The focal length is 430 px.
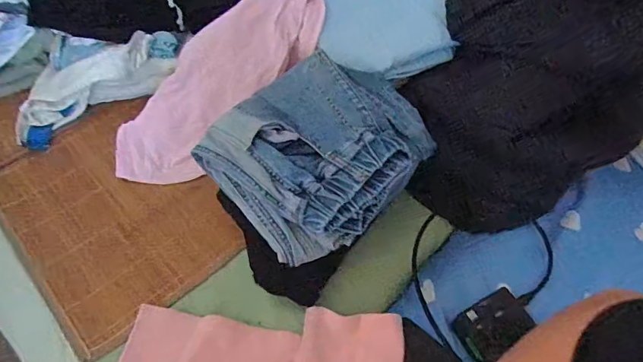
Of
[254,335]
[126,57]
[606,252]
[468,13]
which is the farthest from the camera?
[126,57]

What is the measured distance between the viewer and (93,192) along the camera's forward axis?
678 millimetres

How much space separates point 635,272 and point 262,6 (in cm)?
64.0

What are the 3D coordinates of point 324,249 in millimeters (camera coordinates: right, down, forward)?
(4, 79, 504)

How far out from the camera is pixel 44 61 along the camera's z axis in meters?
0.810

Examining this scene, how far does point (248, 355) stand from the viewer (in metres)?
0.492

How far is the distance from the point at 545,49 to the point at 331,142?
35.4 cm

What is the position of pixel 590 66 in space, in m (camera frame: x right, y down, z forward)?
(0.376, -0.160, 0.602)

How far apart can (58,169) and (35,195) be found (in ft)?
0.197

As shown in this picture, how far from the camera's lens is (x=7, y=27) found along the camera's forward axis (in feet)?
2.449

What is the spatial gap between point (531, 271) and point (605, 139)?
0.230 meters

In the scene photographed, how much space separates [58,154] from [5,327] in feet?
0.938

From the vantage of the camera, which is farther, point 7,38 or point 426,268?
point 7,38

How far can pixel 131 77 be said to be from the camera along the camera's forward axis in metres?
0.734

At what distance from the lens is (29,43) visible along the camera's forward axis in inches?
31.01

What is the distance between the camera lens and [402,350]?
477 mm

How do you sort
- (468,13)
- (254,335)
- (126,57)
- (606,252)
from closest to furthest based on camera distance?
(254,335)
(606,252)
(468,13)
(126,57)

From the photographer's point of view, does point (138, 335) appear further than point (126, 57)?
No

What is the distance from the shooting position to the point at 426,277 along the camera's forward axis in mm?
577

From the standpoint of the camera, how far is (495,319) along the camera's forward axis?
50.8cm

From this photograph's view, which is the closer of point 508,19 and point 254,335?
point 254,335

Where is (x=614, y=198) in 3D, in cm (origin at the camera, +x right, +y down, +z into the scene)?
(41.8, 2.5, 61.5)

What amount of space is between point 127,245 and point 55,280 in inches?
3.75
